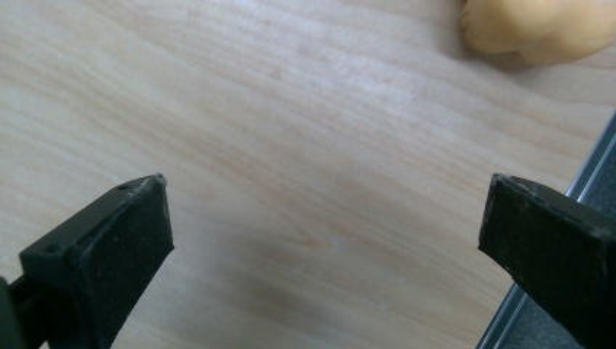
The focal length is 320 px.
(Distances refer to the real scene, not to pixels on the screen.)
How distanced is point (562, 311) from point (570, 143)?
0.386 feet

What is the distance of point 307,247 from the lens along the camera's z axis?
14.5 centimetres

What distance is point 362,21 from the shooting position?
0.13m

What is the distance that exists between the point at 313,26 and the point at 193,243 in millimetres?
107

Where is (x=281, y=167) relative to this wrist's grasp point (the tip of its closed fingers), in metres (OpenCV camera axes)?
(-0.020, -0.009, 0.027)

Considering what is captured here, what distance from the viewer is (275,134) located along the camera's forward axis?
137 millimetres

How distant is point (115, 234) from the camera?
6.5 cm

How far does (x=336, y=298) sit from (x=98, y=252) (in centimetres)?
11.3

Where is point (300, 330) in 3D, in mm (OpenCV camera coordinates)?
(-4, 75, 150)

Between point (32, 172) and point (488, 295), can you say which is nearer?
point (32, 172)

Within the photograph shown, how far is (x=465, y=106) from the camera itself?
0.466ft

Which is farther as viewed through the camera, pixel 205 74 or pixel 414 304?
pixel 414 304

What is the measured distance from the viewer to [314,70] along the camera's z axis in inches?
5.29

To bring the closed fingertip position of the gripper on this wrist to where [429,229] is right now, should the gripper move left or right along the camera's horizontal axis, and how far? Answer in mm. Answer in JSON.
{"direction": "right", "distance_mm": 49}

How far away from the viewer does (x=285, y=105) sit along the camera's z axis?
13.5 centimetres

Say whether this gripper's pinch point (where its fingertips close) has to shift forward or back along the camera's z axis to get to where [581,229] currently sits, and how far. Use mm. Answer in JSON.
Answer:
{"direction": "back", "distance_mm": 52}

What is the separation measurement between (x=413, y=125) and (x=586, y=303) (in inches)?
3.68

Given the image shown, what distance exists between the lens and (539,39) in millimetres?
115

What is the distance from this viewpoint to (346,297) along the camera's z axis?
0.491 feet

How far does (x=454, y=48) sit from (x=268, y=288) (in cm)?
13.6

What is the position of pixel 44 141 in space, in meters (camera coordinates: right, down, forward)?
(-0.109, -0.013, 0.130)

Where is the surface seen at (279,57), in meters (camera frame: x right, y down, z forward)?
(-0.012, -0.049, 0.133)

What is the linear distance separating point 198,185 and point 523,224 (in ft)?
0.39

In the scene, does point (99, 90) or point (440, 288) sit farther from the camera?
point (440, 288)

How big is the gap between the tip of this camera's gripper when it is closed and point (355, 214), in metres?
0.04
